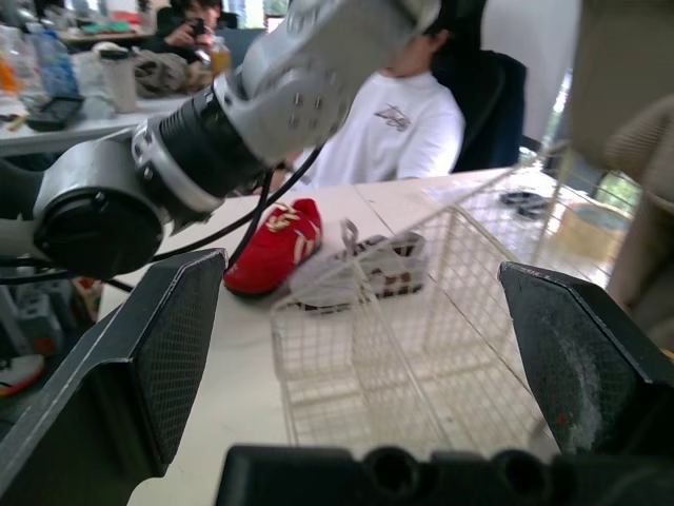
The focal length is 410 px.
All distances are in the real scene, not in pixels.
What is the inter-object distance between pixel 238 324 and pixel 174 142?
242 millimetres

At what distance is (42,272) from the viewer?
241 millimetres

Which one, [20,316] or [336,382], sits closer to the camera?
[336,382]

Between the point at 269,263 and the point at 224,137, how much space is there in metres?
0.244

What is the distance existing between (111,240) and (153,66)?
3.330ft

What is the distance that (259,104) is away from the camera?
0.214 meters

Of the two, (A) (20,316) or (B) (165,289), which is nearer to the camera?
(B) (165,289)

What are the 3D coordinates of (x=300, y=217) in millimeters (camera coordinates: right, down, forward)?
(-48, -42, 498)

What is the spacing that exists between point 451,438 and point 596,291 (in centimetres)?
27.8

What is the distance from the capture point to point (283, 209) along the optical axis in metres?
0.508

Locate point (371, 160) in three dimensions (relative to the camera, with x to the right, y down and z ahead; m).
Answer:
(0.069, -0.208, 0.929)

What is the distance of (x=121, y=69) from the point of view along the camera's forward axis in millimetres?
954

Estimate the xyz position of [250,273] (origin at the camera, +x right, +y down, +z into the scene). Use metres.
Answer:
(-0.098, 0.022, 0.443)

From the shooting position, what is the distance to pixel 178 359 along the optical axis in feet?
0.237

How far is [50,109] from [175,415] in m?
1.120

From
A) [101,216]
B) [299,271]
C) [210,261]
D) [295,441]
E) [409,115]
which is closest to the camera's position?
[210,261]

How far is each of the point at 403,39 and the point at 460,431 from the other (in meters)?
0.278

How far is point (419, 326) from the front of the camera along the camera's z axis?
41.3cm

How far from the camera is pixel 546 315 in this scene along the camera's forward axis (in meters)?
0.082

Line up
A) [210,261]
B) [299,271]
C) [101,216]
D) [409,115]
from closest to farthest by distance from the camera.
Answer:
[210,261] < [101,216] < [299,271] < [409,115]

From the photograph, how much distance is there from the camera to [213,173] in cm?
23.4

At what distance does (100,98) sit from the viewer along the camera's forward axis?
3.349 ft

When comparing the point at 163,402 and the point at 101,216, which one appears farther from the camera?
the point at 101,216
